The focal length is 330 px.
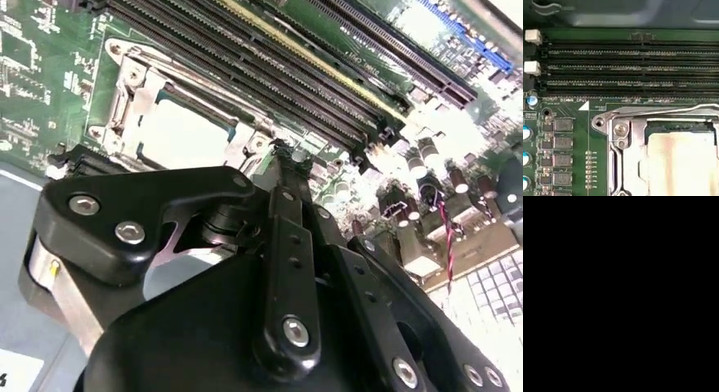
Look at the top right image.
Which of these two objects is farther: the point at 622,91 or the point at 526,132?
the point at 622,91

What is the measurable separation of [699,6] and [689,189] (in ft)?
0.344

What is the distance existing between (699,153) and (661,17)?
86mm

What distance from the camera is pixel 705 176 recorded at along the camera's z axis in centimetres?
19.0

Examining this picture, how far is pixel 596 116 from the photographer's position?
7.75 inches

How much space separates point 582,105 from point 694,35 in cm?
8.7

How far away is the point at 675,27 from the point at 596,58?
2.25 inches

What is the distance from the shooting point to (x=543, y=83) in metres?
0.189

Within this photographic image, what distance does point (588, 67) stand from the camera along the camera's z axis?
0.668ft

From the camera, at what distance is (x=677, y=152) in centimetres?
19.1

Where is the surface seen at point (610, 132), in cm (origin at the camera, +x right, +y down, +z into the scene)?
(-0.6, 2.0, 19.2)

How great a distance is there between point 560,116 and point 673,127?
68mm

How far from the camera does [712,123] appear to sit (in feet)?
0.657

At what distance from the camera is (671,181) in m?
0.187

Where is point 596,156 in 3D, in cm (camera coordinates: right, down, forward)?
(-1.5, 3.5, 19.2)

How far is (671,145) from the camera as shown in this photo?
192 millimetres

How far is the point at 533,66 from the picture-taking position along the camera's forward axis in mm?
181

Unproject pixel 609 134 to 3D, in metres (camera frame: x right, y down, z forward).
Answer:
(-0.007, 0.021, 0.192)

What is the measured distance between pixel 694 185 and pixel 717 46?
0.090 meters

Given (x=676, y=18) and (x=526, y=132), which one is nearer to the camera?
(x=526, y=132)
